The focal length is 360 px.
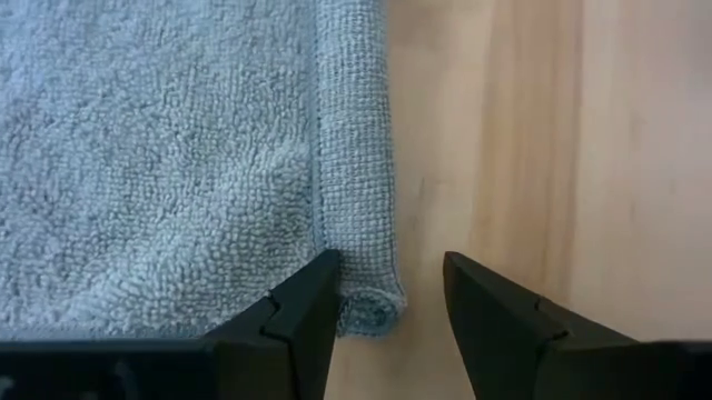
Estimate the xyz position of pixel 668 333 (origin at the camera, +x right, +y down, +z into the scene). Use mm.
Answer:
(94, 40, 109)

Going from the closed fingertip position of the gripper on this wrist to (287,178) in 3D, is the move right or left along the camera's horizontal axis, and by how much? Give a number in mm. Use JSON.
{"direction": "left", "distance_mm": 32}

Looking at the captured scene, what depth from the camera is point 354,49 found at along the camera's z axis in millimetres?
113

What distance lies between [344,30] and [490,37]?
1.92 inches

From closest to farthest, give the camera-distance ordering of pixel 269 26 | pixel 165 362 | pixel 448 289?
pixel 165 362, pixel 448 289, pixel 269 26

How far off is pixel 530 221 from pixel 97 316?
0.430 ft

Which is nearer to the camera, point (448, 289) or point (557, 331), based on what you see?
point (557, 331)

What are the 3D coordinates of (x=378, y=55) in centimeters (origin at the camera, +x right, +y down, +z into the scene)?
(0.6, -4.7, 11.3)

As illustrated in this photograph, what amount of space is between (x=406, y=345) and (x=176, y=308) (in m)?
0.068

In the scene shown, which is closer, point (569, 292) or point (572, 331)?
point (572, 331)

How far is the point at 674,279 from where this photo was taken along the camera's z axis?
0.111 metres

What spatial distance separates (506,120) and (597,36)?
45 millimetres

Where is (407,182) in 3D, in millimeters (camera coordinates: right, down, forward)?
(15, -7, 113)

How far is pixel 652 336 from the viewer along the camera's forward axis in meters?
0.109

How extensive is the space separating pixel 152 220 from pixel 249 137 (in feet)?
0.128

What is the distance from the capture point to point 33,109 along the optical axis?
114 millimetres

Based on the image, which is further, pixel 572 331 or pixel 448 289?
pixel 448 289

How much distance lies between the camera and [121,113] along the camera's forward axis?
11.6cm

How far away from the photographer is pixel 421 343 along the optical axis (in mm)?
107

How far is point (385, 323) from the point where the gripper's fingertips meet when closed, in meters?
0.017

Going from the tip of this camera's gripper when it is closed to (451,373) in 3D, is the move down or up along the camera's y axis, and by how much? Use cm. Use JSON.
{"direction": "down", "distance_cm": 3.1}

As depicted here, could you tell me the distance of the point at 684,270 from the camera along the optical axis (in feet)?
0.366

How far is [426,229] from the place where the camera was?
11.1 centimetres

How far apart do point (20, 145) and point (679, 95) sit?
21.5cm

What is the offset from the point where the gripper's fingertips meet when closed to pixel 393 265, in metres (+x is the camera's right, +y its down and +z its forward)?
(0.000, -0.001, -0.005)

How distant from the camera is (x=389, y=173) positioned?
0.352 ft

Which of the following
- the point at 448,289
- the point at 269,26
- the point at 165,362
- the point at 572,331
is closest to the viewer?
the point at 165,362
